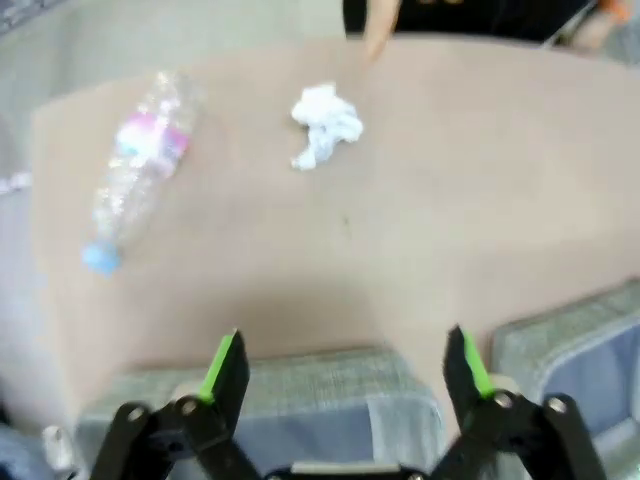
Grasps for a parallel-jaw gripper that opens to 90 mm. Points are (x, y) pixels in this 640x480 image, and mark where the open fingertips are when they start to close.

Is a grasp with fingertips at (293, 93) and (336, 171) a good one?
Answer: Yes

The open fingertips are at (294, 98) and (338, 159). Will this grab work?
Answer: Yes

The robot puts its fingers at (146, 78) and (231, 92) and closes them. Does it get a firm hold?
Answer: No

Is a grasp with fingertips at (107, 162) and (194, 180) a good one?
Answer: Yes

